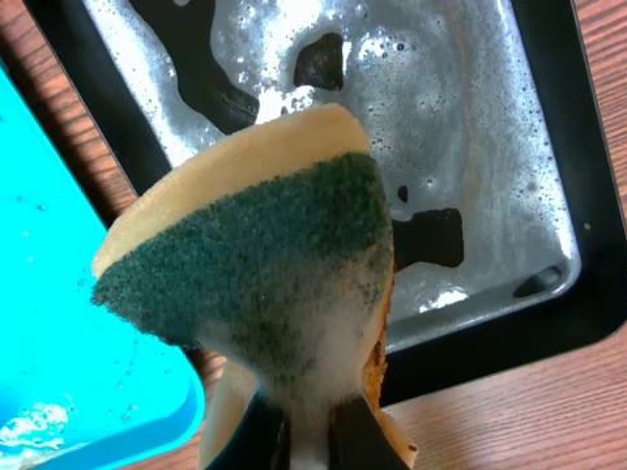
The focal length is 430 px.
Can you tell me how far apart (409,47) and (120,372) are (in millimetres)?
248

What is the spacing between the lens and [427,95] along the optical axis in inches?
7.80

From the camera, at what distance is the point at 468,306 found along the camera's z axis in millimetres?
233

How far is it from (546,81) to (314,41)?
0.348 ft

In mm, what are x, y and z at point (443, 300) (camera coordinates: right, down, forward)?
(71, 36, 233)

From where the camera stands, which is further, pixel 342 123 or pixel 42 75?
pixel 42 75

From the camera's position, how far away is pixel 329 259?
0.244 ft

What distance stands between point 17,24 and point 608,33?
10.86 inches

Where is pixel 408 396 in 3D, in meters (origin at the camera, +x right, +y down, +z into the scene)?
(0.050, 0.086, 0.226)

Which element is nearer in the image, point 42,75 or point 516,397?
point 42,75

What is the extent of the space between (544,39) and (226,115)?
0.147 meters

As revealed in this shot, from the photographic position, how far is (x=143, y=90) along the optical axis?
202 mm

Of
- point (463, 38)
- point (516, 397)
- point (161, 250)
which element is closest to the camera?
point (161, 250)

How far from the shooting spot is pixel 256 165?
0.074 m

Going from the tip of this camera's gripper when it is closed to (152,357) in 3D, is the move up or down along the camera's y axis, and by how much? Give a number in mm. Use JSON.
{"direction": "down", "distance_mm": 40}

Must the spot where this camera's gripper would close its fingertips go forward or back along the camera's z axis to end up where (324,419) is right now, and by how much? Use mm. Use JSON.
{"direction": "back", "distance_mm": 21}

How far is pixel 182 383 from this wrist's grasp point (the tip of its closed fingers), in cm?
19.5

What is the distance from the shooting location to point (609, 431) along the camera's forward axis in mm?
259

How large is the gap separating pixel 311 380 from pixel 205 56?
172mm

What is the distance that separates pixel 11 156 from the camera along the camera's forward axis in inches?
8.67

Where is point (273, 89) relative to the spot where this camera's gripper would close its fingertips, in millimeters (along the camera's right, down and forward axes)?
(-17, -104, 105)

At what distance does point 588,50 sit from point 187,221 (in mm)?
206

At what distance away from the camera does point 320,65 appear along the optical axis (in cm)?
19.6

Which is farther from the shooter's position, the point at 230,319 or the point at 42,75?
the point at 42,75

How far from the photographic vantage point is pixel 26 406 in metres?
0.276

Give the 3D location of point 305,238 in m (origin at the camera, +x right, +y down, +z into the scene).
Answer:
(-0.001, 0.001, 0.073)

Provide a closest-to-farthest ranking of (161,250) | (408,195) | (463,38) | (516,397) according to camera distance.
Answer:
1. (161,250)
2. (463,38)
3. (408,195)
4. (516,397)
